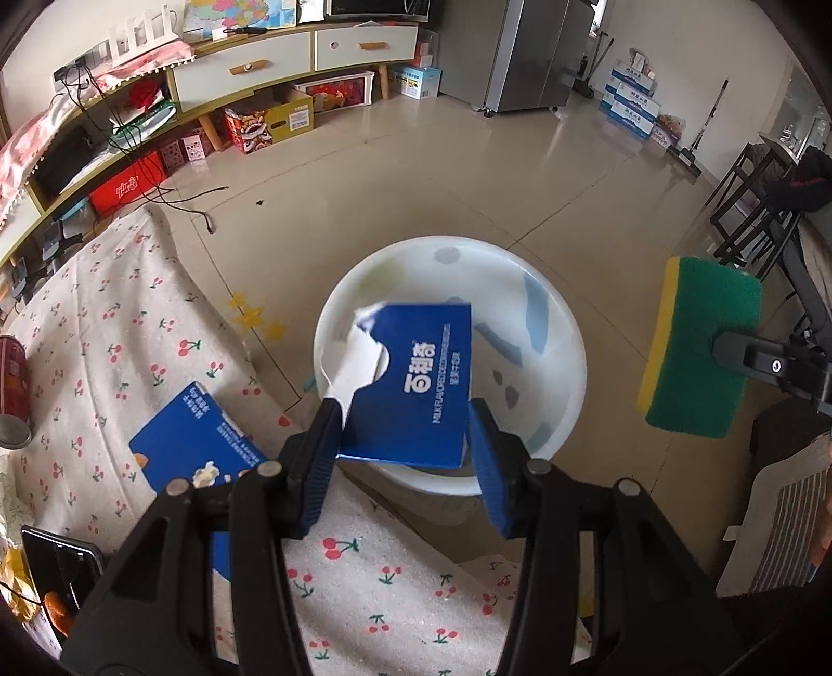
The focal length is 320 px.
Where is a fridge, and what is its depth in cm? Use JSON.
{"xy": [483, 69], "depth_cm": 99.5}
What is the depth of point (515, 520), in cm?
6.5
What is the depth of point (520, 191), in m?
0.85
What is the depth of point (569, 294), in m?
0.65
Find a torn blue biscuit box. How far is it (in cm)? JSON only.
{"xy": [400, 384], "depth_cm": 12.4}
